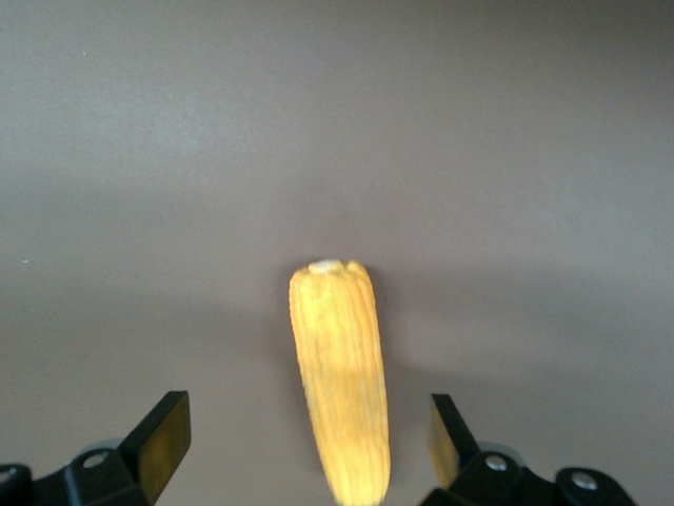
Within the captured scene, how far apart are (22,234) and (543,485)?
334 millimetres

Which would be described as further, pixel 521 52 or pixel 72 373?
pixel 72 373

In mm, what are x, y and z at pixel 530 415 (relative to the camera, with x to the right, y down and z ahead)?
(129, 109, 273)

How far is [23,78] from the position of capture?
26.7 cm

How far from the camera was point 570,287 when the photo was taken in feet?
0.854

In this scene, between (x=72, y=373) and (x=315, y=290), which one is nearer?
(x=315, y=290)

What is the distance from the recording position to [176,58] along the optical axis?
25.8 centimetres

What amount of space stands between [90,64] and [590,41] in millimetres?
313

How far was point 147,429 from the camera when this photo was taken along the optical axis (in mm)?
121

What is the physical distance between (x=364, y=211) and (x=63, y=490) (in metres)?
0.203

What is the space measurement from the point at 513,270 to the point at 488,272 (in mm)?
16

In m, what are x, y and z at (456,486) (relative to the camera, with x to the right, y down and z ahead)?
(0.027, 0.055, 0.095)

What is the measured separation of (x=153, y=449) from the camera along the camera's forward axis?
120 mm

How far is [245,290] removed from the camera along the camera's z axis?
0.904 feet

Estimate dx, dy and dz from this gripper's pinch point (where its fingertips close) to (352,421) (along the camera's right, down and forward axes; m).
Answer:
(0.018, 0.037, 0.072)

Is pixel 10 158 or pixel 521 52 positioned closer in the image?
pixel 521 52

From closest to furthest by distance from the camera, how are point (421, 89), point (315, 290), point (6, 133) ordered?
point (315, 290) → point (421, 89) → point (6, 133)

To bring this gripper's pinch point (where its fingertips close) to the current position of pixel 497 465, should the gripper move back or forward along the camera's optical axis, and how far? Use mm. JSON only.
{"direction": "back", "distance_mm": 62}

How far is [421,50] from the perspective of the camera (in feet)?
0.813

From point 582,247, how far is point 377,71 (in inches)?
6.70

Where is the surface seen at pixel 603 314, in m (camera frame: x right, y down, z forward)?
(0.171, 0.039, 0.261)

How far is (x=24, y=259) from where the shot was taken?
11.16 inches

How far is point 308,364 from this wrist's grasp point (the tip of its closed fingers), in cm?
7.4

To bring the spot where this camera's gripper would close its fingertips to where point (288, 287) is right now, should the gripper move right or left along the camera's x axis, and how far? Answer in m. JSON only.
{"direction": "left", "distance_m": 0.024}

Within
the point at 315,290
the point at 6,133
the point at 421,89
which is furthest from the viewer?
the point at 6,133

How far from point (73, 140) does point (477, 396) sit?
1.055 feet

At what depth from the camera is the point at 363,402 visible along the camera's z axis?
0.236 metres
